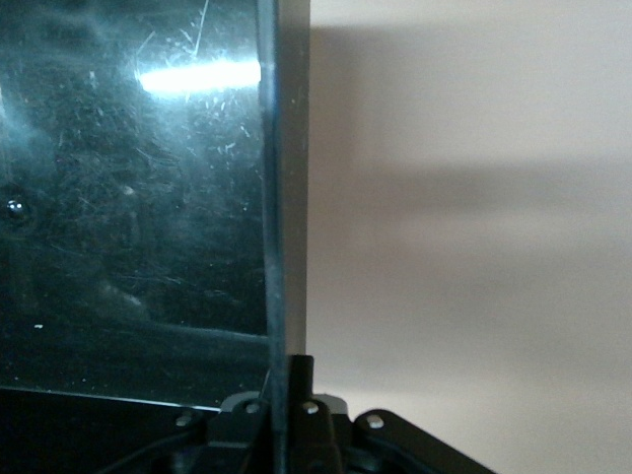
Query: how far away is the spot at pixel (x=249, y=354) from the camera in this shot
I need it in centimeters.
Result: 21.8 centimeters.
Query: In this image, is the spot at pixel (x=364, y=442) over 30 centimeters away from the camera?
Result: No.
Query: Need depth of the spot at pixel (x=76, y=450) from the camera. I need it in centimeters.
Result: 20.0 centimeters.
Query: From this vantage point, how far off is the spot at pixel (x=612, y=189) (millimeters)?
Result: 252 millimeters.
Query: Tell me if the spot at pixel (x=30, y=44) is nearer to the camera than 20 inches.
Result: Yes.
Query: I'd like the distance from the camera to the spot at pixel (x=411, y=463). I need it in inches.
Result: 3.7 inches.
